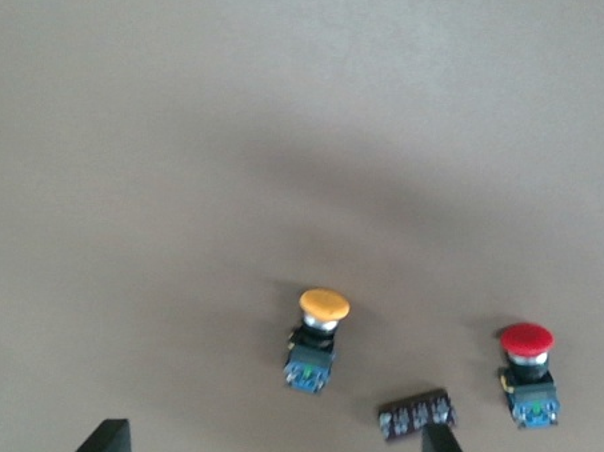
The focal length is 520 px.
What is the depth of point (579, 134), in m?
0.374
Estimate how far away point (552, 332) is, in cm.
42.1
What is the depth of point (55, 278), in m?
0.451
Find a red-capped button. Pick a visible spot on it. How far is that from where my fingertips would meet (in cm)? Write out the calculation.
Where the fingertips would meet: pixel (281, 437), depth ≈ 16.4 cm
Red-capped button: pixel (523, 340), depth ≈ 40.5 cm
Forward = object depth − fingertip depth = 40.5 − 16.4 = 24.1 cm
Right of the fingertips ≈ 17.5 cm
Down from the fingertips ≈ 1.2 cm
Distance = √(forward² + right² + down²) = √(24.1² + 17.5² + 1.2²) = 29.8 cm
